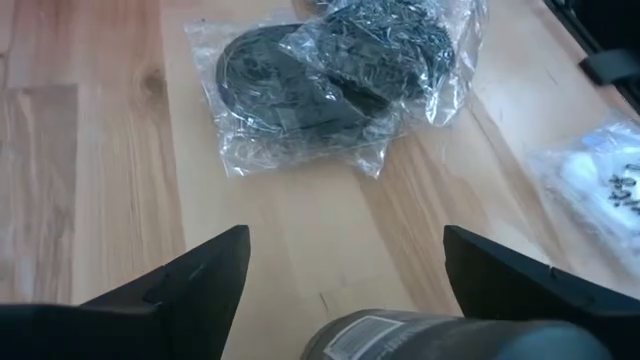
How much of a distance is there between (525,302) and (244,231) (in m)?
0.075

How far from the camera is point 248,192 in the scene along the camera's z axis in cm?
15.9

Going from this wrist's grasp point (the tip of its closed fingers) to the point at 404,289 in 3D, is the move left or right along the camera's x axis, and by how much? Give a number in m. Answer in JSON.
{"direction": "right", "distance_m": 0.029}

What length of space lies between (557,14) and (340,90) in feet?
0.836

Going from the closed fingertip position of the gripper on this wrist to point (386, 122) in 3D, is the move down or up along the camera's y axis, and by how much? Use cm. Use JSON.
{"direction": "up", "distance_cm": 5.1}

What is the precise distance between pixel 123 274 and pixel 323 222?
0.089 meters

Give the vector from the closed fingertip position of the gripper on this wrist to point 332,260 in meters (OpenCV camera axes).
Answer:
(-0.005, 0.017, 0.042)

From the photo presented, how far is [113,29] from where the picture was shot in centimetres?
19.1

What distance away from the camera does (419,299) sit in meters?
0.151

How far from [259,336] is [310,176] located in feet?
0.257

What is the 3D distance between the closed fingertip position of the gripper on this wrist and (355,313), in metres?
0.047

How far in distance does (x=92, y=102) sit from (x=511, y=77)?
10.58 inches

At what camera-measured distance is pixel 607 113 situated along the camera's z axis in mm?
234

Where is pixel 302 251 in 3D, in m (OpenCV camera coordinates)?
(-0.009, 0.032, 0.151)

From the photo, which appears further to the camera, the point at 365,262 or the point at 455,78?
the point at 455,78

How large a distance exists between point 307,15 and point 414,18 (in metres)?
0.077

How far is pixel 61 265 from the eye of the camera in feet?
0.432

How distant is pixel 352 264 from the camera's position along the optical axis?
0.501 feet

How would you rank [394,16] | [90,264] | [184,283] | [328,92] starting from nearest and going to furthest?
[184,283] → [90,264] → [328,92] → [394,16]

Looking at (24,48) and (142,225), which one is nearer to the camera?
(142,225)

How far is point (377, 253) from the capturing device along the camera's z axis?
157 mm

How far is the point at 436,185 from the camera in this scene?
0.180 m

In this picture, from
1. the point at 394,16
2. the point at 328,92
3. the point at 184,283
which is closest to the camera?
the point at 184,283

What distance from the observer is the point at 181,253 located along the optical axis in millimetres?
142

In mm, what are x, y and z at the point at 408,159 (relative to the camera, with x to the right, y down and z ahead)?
(49, -13, 185)

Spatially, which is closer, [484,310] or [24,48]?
[484,310]

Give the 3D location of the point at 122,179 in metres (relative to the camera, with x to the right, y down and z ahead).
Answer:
(-0.094, -0.002, 0.152)
